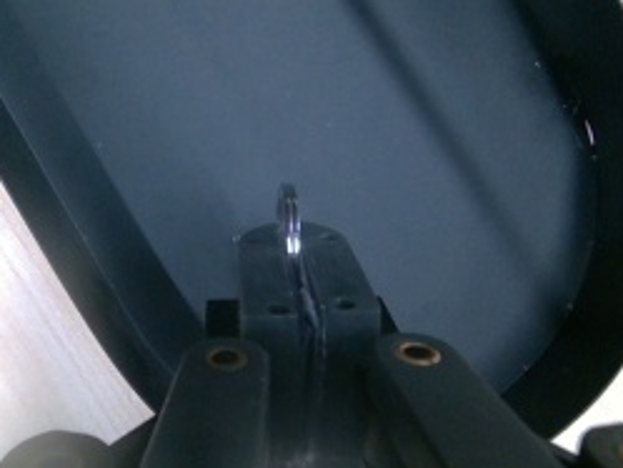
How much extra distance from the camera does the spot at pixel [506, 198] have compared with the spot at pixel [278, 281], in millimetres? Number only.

83

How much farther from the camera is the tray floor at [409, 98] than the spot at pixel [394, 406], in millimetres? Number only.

101

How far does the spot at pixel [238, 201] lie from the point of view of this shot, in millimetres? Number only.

163

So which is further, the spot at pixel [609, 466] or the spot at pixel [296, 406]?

spot at pixel [296, 406]

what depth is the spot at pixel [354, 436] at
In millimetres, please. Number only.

85

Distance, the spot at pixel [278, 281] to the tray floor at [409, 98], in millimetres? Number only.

98

